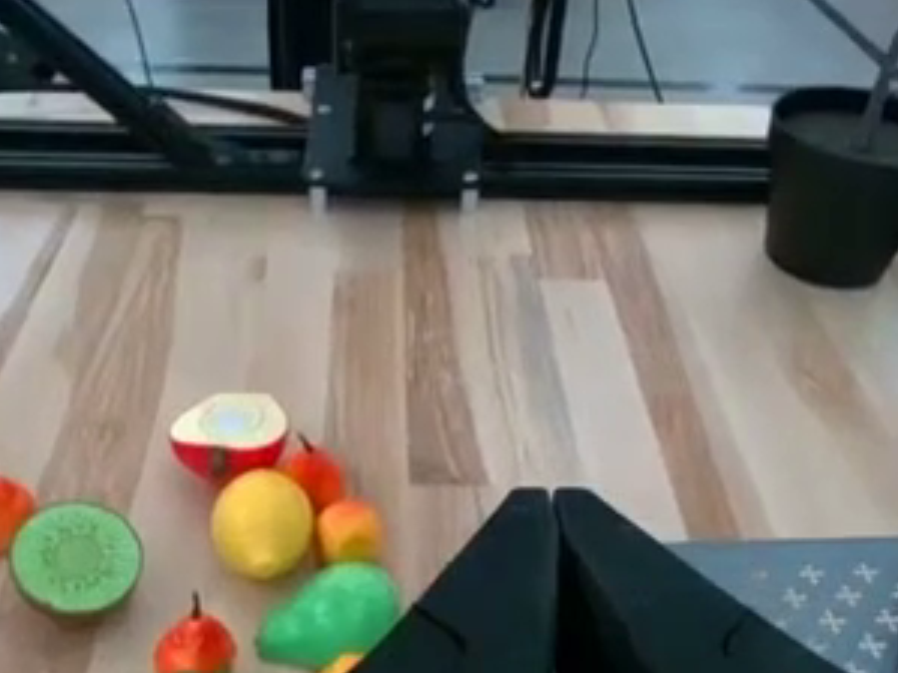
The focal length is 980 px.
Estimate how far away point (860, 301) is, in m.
0.640
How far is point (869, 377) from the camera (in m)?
0.575
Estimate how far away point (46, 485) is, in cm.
46.6
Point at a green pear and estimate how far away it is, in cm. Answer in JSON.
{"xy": [334, 617], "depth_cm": 39.3}
